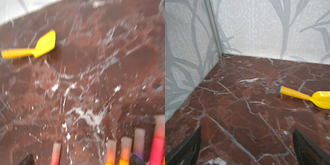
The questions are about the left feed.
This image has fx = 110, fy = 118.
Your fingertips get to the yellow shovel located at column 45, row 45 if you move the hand 4.2 inches left, 2.7 inches up and 12.5 inches forward.
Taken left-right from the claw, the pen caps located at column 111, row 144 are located 2.3 inches right.
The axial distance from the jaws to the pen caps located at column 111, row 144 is 3.2 inches.
